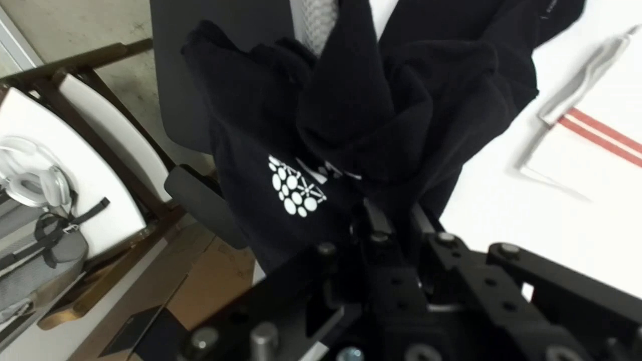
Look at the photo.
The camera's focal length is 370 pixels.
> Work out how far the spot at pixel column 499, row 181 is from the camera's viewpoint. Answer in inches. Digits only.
20.4
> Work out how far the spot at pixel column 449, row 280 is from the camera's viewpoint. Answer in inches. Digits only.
4.1
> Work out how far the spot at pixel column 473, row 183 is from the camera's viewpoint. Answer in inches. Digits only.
20.8
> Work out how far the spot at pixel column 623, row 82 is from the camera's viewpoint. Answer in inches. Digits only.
16.5
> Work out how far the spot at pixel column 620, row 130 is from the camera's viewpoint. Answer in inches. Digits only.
17.5
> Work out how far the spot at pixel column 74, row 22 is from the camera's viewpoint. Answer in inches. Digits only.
47.6
